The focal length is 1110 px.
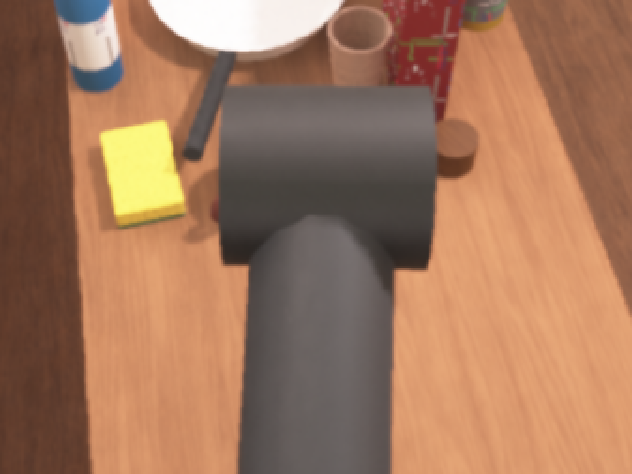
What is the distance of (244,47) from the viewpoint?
1.298 m

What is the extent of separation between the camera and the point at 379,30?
1.208 metres

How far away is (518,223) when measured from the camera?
46.38 inches

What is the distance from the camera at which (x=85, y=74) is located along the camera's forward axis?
4.057ft

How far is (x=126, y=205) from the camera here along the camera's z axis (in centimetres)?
114.5

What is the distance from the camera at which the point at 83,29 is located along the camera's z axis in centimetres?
117.2

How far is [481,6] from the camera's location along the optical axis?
1284 millimetres

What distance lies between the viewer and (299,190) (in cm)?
44.3
